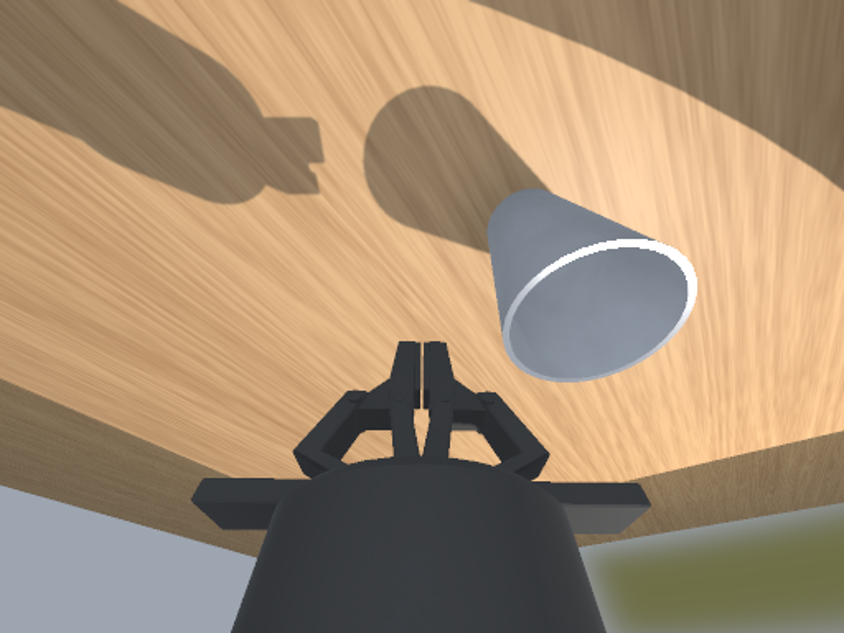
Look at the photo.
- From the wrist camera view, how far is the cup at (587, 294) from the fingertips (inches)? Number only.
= 4.5
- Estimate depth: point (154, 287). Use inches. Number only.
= 9.8
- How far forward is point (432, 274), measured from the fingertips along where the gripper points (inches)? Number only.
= 4.6
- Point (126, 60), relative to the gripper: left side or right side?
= left
